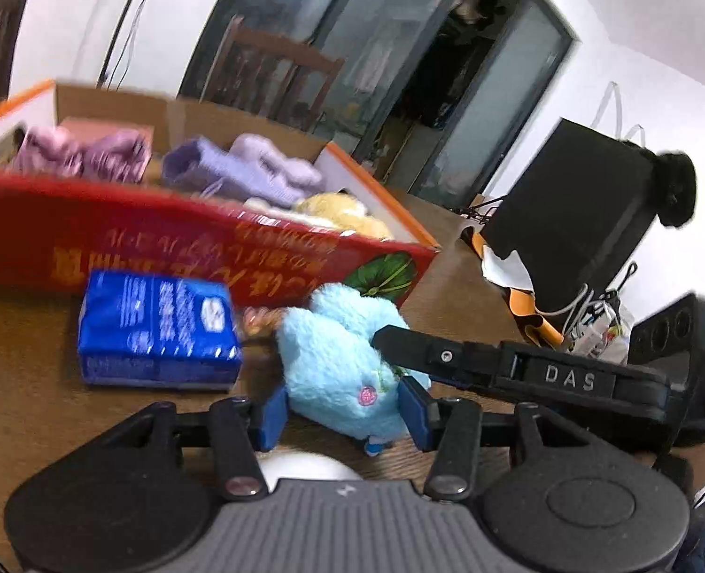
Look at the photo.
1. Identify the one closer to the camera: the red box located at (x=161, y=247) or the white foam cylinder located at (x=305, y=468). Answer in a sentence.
Depth-wise, of the red box located at (x=161, y=247) and the white foam cylinder located at (x=305, y=468), the nearer is the white foam cylinder.
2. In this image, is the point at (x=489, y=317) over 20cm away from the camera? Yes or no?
Yes.
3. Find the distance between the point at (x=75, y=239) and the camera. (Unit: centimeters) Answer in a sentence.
From where the picture was taken, the point at (x=75, y=239) is about 12.2cm away.
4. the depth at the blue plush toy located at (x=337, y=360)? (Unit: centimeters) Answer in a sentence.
The blue plush toy located at (x=337, y=360) appears at a camera distance of 15.1cm.
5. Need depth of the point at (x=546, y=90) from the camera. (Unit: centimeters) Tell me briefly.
The point at (x=546, y=90) is at a depth of 213.1cm.
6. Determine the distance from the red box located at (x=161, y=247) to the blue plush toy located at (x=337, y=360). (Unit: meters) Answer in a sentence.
The red box located at (x=161, y=247) and the blue plush toy located at (x=337, y=360) sit about 0.097m from each other.
